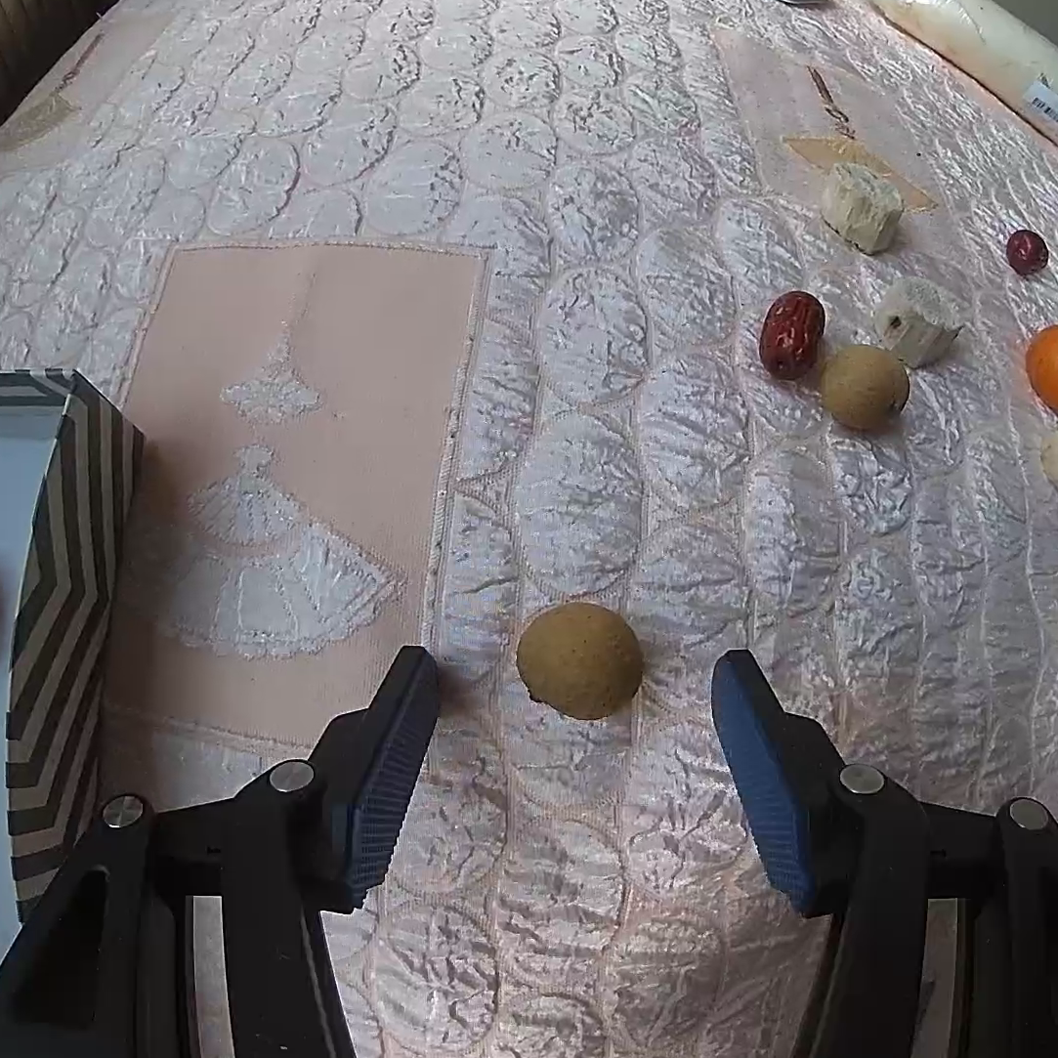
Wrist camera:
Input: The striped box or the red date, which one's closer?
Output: The striped box.
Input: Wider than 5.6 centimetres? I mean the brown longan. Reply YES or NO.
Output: NO.
